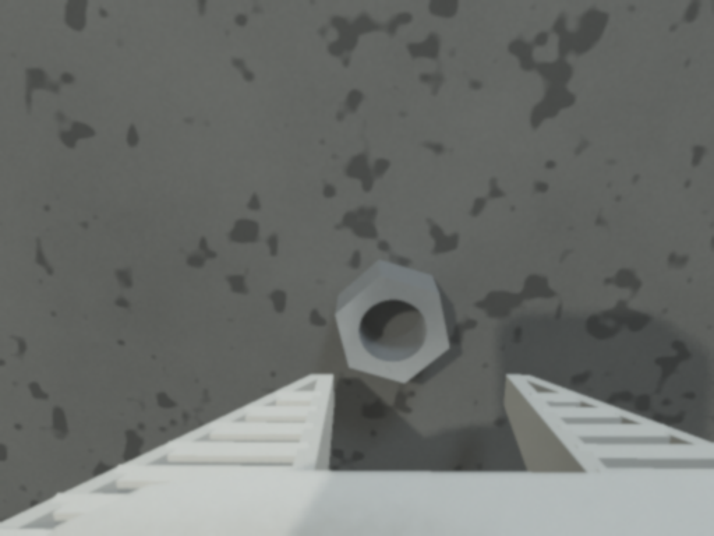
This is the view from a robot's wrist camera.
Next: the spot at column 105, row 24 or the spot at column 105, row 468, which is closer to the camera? The spot at column 105, row 24
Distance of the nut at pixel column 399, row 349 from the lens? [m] 0.10 m
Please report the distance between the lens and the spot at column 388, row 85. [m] 0.09 m
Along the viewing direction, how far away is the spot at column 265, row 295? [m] 0.10 m
